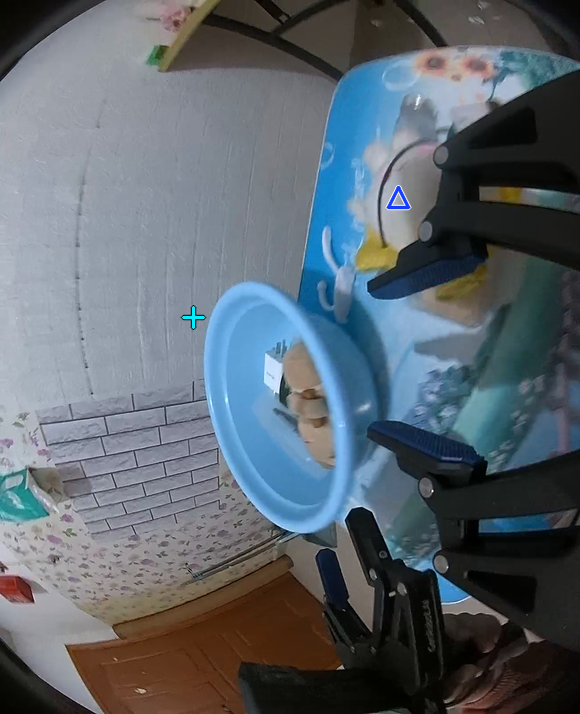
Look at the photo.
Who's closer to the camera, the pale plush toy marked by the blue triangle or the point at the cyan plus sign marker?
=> the pale plush toy marked by the blue triangle
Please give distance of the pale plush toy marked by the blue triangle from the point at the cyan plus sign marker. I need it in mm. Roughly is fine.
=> 669 mm
